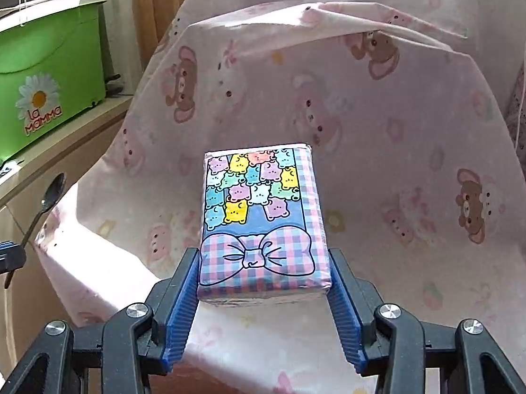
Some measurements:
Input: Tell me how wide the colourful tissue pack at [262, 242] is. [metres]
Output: About 0.049 m.
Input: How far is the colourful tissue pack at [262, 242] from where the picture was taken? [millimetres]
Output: About 109 mm.
